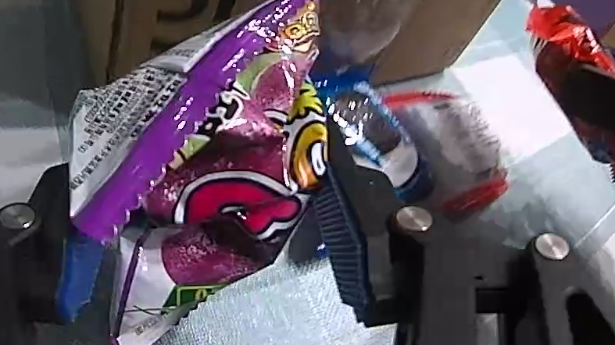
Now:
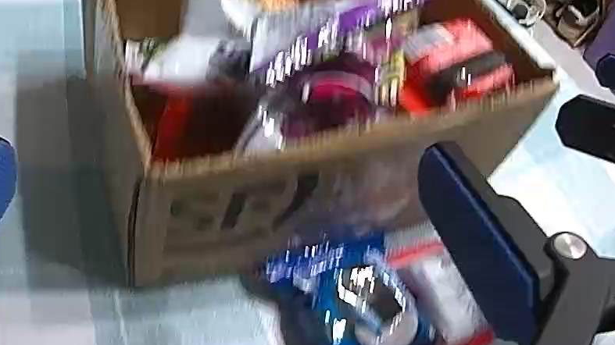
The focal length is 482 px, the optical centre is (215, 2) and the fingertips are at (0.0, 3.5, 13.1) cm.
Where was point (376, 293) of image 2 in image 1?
[371, 125]
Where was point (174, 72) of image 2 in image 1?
out of view
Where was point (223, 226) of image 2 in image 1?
[219, 11]
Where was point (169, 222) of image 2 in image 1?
out of view
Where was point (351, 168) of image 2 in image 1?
out of view
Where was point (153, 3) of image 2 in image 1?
out of view
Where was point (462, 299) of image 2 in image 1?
[462, 143]
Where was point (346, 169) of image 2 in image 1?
out of view
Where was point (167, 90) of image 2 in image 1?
out of view
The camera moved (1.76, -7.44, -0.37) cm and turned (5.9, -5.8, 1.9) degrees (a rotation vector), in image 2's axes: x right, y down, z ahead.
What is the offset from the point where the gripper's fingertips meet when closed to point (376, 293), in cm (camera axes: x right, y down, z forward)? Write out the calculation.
Match in image 1: (371, 125)
Lens distortion: too large to triangulate
Estimated depth ~ 21.8 cm
Right of the camera ~ 8.9 cm
Down from the camera ~ 16.1 cm
Offset = (right, down, depth) - fingertips = (8.9, 16.1, 21.8) - (0.0, 3.5, 13.1) = (8.9, 12.6, 8.7) cm
Would the fingertips close on that exact spot? no
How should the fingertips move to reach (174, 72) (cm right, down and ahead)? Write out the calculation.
Match in image 1: out of view, so can't triangulate
Estimated depth ~ 22.7 cm
Right of the camera = (x - centre x) * depth / focal length = (174 - 215) * 22.7 / 482 = -1.9 cm
Down from the camera = (y - centre y) * depth / focal length = (72 - 2) * 22.7 / 482 = 3.3 cm
Offset = (right, down, depth) - fingertips = (-1.9, 3.3, 22.7) - (0.0, 3.5, 13.1) = (-1.9, -0.2, 9.6) cm
Would the fingertips close on that exact spot? no
